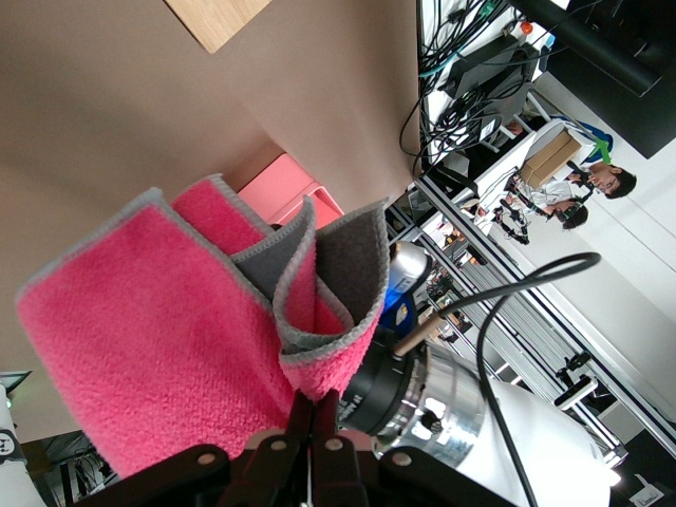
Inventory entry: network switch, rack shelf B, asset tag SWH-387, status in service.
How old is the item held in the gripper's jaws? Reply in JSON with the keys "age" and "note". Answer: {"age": null, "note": "The photo can't show how old it is."}
How far from the camera would you say the cloth at pixel (160, 338) is? Answer: ~187 mm
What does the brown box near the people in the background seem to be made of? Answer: It seems to be made of cardboard.
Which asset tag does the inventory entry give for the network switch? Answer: The network switch's asset tag is SWH-387.
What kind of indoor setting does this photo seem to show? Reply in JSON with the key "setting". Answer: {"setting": "a robotics lab or workshop"}
Of the surface at (23, 37) and the surface at (365, 108), which lies nearer to the camera? Answer: the surface at (23, 37)
Which one is more in the foreground, the surface at (362, 187) or the surface at (212, 148)? Answer: the surface at (212, 148)
